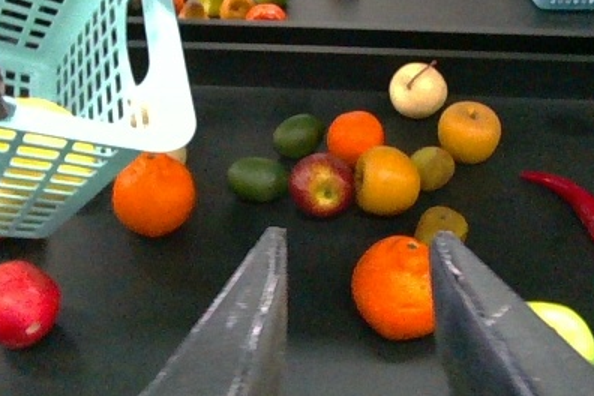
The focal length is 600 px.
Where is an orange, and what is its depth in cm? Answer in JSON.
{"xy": [395, 287], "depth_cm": 56.2}
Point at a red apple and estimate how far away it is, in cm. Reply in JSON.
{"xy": [323, 185], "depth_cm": 72.1}
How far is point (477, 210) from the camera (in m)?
0.769
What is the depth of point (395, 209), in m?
0.731
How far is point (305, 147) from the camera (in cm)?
84.5
